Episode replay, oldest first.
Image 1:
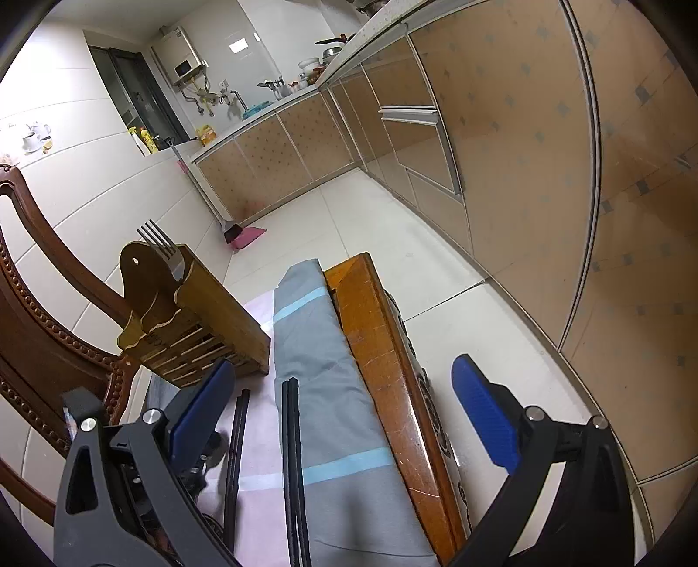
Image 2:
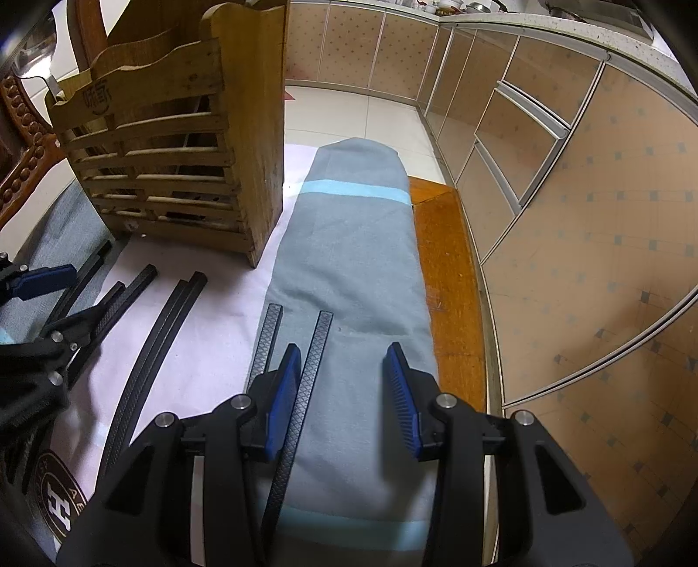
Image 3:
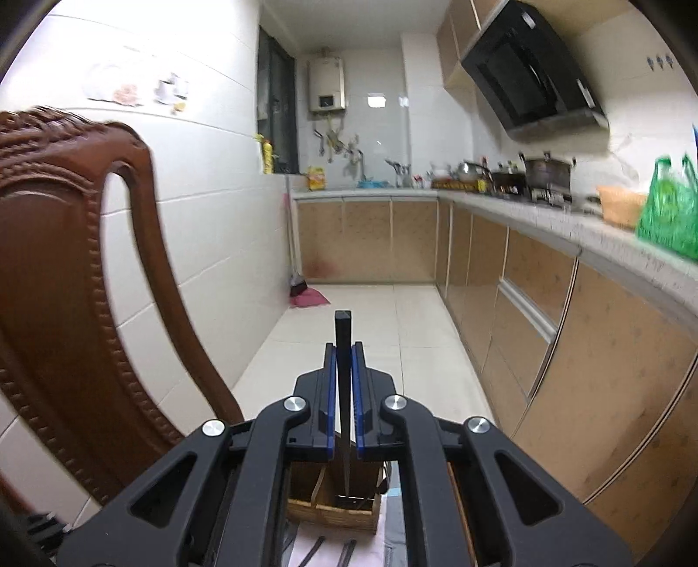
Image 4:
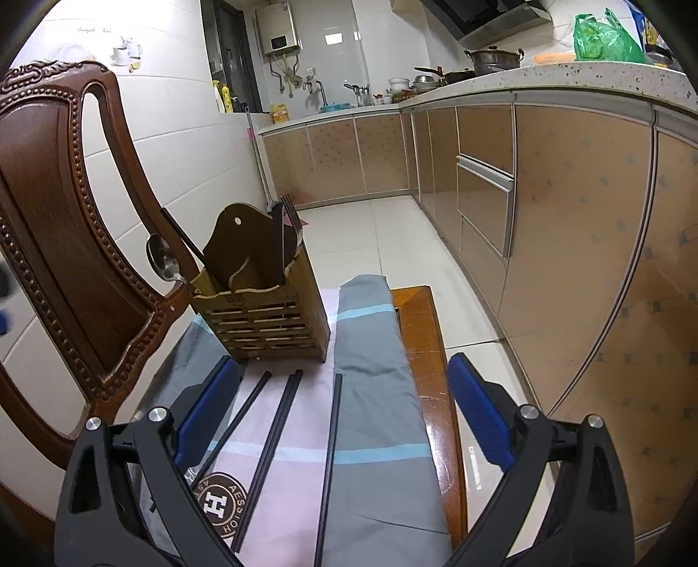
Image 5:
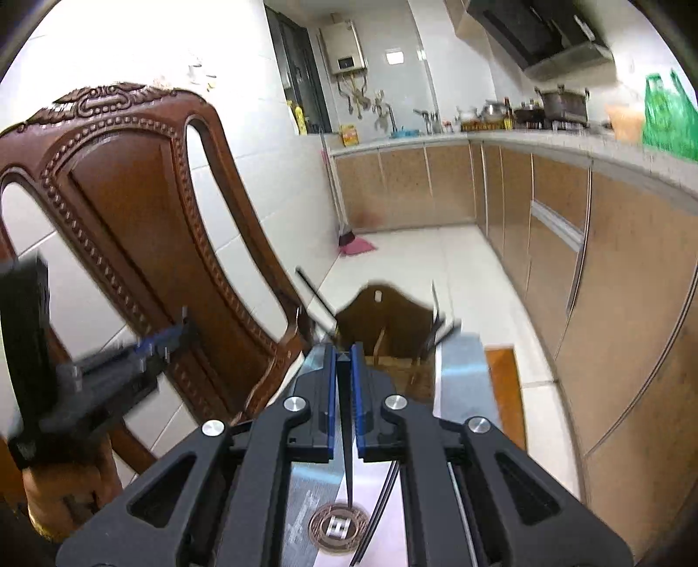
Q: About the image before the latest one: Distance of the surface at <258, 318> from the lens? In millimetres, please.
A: Around 295 millimetres.
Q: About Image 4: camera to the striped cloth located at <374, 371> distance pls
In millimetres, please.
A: Around 294 millimetres.
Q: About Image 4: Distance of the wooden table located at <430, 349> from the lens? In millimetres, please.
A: Around 316 millimetres.
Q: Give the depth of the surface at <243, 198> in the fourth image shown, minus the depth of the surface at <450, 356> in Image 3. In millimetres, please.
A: 242 millimetres.
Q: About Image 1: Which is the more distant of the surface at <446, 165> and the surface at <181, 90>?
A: The surface at <181, 90>.
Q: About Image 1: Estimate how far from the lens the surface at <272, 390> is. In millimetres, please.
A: Around 263 millimetres.
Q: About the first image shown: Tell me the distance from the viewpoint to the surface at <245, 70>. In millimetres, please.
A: Around 1738 millimetres.
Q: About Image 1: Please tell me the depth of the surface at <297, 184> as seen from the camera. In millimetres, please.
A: Around 2081 millimetres.
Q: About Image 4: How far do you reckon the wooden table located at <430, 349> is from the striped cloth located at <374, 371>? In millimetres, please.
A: Around 77 millimetres.
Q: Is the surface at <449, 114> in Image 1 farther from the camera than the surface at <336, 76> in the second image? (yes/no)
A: No.
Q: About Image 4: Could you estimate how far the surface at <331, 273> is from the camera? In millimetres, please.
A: Around 1332 millimetres.
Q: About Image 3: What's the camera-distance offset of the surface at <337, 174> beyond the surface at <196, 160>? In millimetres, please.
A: Around 1598 millimetres.
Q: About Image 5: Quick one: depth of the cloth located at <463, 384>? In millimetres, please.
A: Around 383 millimetres.
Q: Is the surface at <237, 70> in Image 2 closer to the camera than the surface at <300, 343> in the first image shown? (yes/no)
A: Yes.
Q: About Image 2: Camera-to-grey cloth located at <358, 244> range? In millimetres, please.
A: Around 161 millimetres.
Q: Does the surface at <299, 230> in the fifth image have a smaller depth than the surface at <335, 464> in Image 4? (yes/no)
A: No.
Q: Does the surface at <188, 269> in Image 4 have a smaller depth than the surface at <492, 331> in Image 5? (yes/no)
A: Yes.
